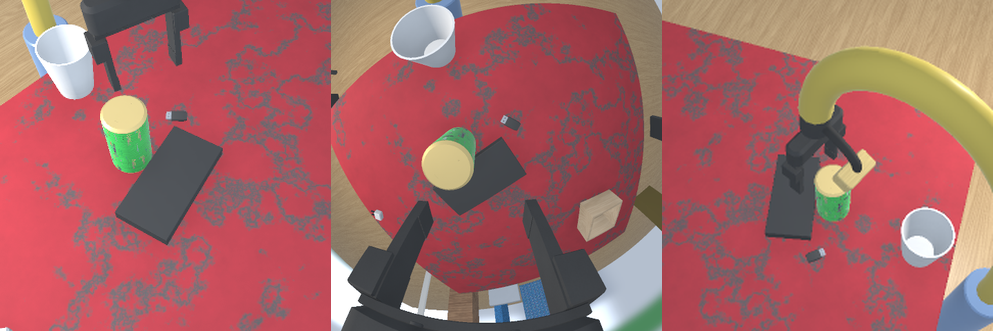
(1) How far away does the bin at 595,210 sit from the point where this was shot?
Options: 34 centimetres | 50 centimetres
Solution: 34 centimetres
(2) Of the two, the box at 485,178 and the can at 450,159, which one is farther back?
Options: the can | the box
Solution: the box
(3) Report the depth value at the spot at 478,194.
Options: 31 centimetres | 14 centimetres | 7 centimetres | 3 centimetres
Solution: 31 centimetres
